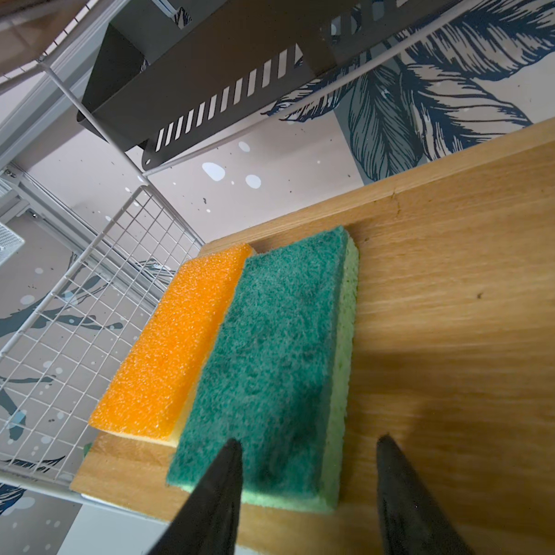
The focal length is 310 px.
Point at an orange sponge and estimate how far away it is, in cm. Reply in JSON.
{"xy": [144, 405], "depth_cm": 15.8}
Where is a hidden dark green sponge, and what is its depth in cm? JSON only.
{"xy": [270, 397], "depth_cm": 11.9}
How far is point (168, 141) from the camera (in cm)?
27.8
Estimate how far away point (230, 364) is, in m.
0.14
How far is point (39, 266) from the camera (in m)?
0.57
